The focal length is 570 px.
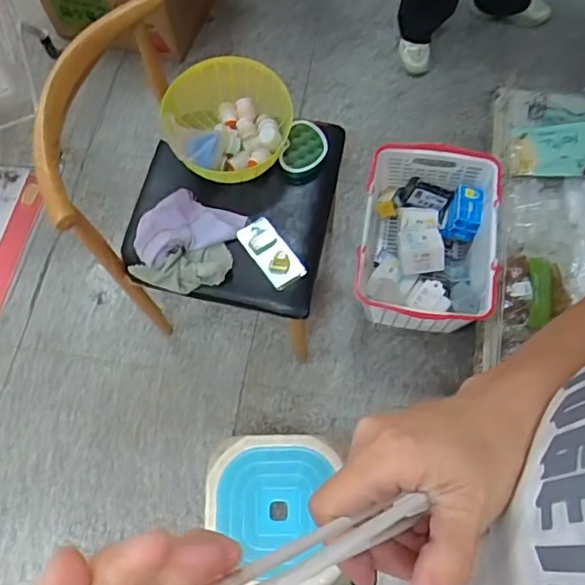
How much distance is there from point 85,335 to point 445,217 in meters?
0.98

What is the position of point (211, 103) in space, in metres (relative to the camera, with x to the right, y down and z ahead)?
(-0.168, -0.395, 1.193)

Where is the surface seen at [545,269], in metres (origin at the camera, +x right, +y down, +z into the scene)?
(0.540, -0.049, 1.219)

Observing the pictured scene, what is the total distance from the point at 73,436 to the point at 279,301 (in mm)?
688

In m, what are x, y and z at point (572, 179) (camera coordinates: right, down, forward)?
(0.627, -0.252, 1.279)

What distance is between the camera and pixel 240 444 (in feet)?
3.46

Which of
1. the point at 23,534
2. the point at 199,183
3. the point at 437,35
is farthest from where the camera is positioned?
the point at 437,35

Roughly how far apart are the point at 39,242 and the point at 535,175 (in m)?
1.31

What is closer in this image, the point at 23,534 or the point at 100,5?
the point at 23,534

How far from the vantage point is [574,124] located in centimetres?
127.0

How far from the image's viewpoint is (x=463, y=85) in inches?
63.64

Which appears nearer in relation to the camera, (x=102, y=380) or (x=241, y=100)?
(x=241, y=100)

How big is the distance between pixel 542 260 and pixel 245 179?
659 mm

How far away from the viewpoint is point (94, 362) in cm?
148.9

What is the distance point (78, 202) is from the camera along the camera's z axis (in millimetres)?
1653

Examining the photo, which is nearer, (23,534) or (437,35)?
(23,534)

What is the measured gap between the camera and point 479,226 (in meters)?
1.35

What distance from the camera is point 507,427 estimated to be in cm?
29.2

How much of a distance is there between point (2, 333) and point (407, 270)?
106.3 cm

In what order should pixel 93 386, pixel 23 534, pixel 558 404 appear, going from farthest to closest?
pixel 93 386 → pixel 23 534 → pixel 558 404

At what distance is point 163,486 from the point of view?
1.34 meters

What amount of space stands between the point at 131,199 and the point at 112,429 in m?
0.68

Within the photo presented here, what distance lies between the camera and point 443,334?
139.9cm
